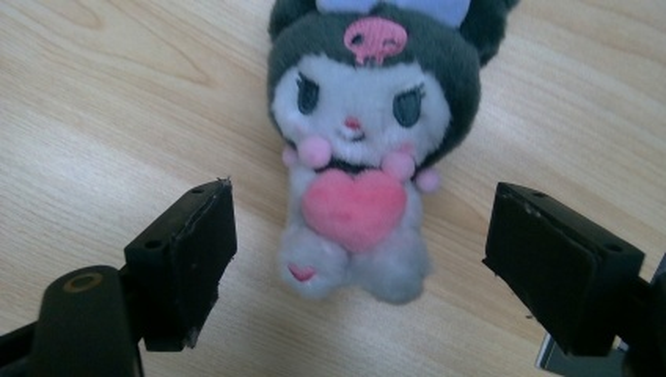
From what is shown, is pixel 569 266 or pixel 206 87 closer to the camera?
pixel 569 266

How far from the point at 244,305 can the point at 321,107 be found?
0.096m

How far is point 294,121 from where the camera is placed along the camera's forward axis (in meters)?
0.107

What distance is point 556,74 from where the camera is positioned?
0.156 m

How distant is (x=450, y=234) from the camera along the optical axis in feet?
0.512

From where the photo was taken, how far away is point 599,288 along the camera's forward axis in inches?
2.52

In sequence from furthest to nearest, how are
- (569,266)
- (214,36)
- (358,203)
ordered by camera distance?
(214,36) > (358,203) > (569,266)

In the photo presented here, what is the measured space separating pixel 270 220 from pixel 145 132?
2.51 inches

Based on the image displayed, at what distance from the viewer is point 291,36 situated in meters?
0.106

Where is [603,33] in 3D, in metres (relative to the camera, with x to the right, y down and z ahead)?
(0.125, -0.071, 0.157)

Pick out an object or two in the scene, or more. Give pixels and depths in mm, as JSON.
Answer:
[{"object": "plush", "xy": [365, 148], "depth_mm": 105}]

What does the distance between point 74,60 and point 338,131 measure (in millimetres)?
117

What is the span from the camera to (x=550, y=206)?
0.079m

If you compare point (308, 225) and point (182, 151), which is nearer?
point (308, 225)

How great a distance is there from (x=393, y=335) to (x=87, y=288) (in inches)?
5.15

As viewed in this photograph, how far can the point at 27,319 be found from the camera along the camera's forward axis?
0.467ft

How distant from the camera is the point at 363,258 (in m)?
0.105

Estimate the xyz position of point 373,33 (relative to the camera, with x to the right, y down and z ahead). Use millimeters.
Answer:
(12, -46, 102)
